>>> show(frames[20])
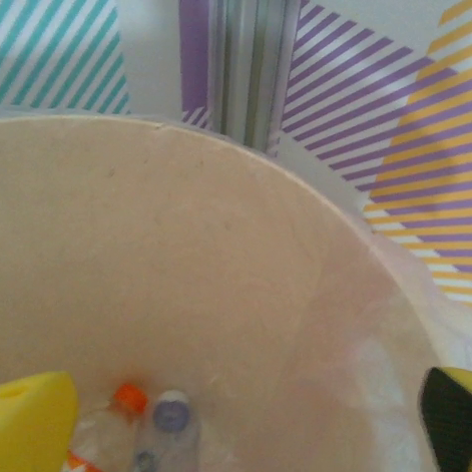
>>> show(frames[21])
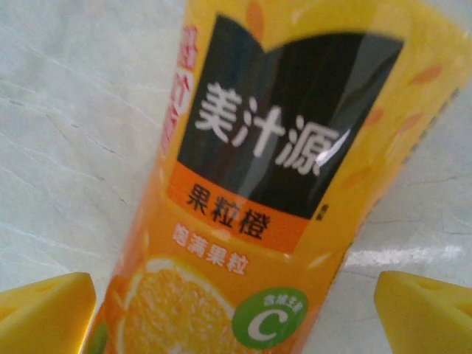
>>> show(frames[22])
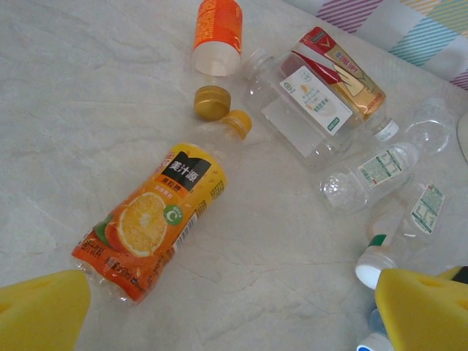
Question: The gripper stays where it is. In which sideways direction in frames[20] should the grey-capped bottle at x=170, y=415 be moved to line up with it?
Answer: right

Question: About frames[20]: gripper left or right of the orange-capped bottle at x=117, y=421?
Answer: right

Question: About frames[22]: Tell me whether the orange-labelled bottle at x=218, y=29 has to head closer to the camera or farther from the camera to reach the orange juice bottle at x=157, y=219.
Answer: closer

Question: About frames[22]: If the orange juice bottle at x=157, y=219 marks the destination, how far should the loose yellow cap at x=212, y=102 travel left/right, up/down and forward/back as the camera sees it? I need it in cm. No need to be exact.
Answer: 3cm left / 11cm down / 9cm back

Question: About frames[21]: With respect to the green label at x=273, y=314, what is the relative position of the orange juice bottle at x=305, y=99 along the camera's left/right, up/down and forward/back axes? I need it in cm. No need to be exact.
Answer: 0cm right / 4cm up / 1cm back

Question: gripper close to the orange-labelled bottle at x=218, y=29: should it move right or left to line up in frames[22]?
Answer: left

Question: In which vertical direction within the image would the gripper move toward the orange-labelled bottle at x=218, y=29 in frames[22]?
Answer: up

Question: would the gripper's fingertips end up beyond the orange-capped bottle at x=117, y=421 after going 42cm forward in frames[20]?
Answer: yes

